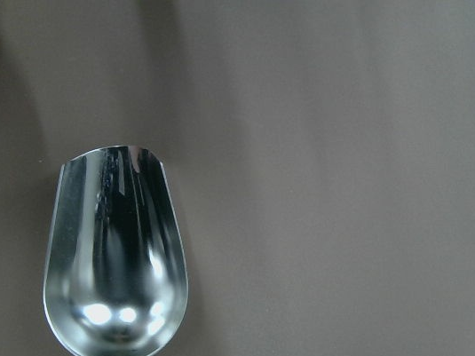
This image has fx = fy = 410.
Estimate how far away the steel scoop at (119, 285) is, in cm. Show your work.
True size: about 9.6 cm
Endpoints: (43, 285), (187, 285)
Size in pixels = 187 - 43 = 144 px
Distance = focal length * true size / size in pixels = 410 * 9.6 / 144 = 27.3 cm
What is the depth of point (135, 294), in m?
0.286
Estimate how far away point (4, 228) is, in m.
0.306
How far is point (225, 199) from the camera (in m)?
0.303
